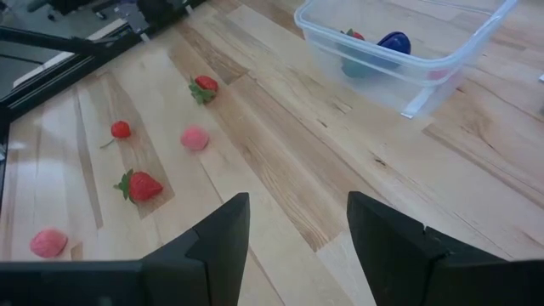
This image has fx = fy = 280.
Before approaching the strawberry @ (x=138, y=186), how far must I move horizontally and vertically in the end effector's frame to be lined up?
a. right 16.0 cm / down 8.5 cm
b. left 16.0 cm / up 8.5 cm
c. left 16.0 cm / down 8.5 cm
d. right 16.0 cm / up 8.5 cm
c
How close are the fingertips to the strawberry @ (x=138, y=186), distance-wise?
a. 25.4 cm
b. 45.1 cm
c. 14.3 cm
a
